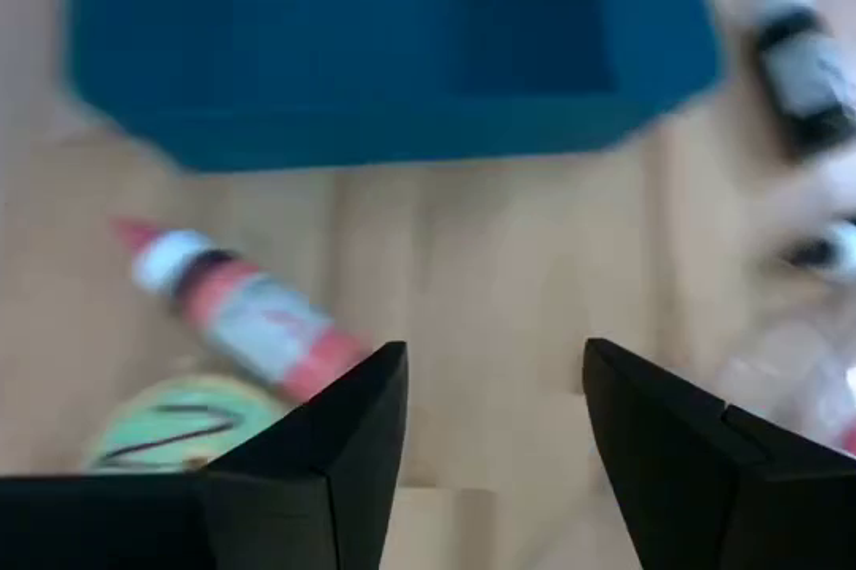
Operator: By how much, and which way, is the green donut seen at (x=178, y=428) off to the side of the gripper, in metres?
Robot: Probably 0.115 metres left.
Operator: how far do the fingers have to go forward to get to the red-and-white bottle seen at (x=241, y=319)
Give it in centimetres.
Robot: 8.3 centimetres.
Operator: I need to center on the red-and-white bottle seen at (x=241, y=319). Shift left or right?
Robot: Should be left.
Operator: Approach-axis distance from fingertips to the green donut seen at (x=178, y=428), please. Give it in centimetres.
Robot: 6.2 centimetres from the fingertips.
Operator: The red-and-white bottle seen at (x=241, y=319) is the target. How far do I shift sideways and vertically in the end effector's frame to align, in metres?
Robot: It's 0.094 metres left and 0.026 metres down.
